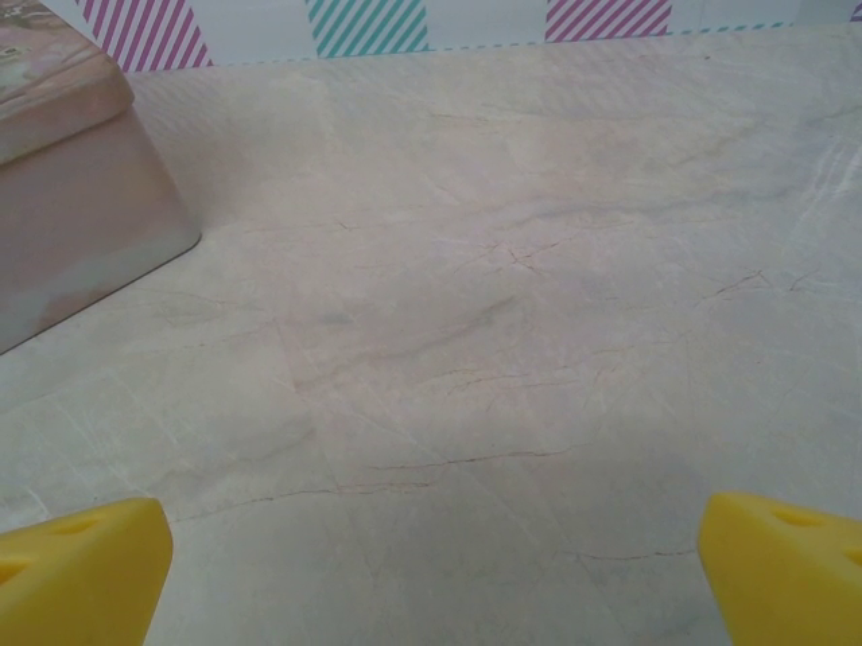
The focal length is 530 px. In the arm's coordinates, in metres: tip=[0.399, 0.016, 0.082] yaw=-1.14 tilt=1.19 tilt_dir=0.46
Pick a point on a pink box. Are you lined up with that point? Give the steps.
Pink box: pixel (94, 216)
Where the gripper would land, going straight down: (452, 623)
Offset right in the image: about -0.142 m
Offset up in the image: about 0.146 m
Image right, in the arm's axes = (cos(yaw), sin(yaw)) = (cos(-1.14), sin(-1.14)) = (0.418, -0.909)
Image up, in the arm's axes = (-sin(yaw), cos(yaw)) = (0.909, 0.418)
Move = offset right * image right + offset up * image up = -0.142 * (0.418, -0.909) + 0.146 * (0.909, 0.418) = (0.073, 0.190) m
Goal = tip + move = (0.399, 0.016) + (0.073, 0.190) = (0.472, 0.206) m
Length of the move = sqrt(0.073^2 + 0.190^2) = 0.204 m
Lined up (within 0.02 m)? 0.204 >= 0.02, so no
